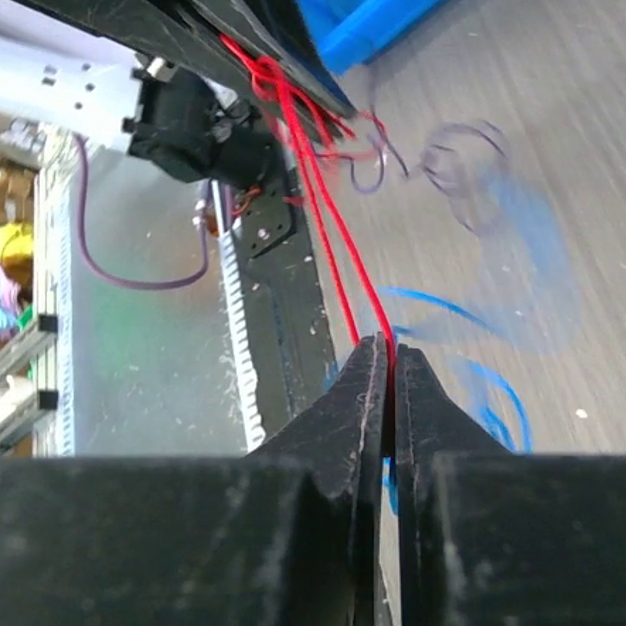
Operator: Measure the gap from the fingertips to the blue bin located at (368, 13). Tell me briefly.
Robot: My estimate: 43.4cm.
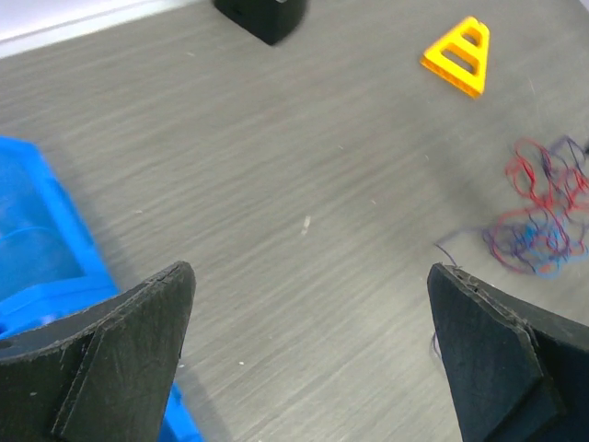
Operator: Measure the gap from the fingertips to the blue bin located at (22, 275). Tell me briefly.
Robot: My estimate: 35.6cm.
